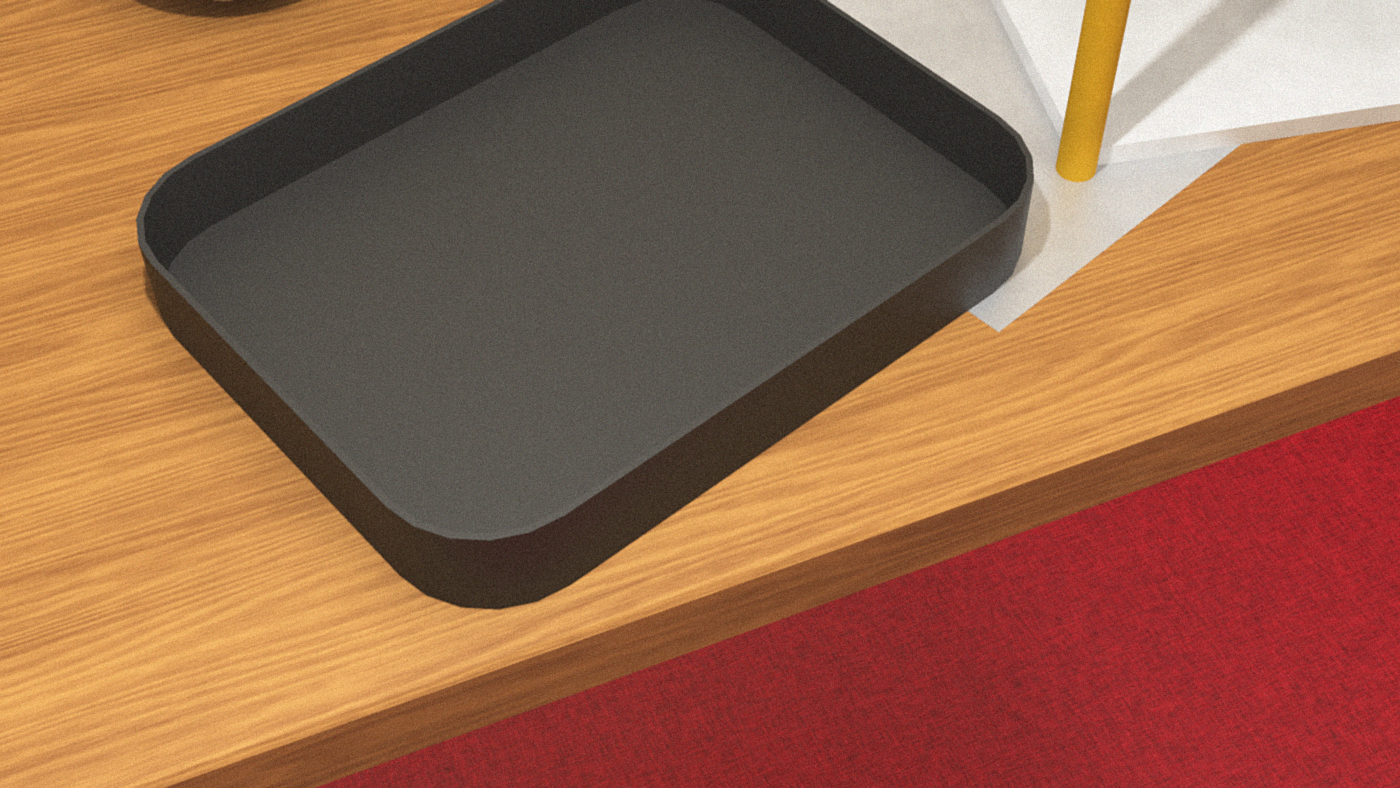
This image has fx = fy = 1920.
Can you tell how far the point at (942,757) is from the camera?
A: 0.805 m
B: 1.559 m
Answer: B
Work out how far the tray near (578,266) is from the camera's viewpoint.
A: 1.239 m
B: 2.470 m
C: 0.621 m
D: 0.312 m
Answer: C
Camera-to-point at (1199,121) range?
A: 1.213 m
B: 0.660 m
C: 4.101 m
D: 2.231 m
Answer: B
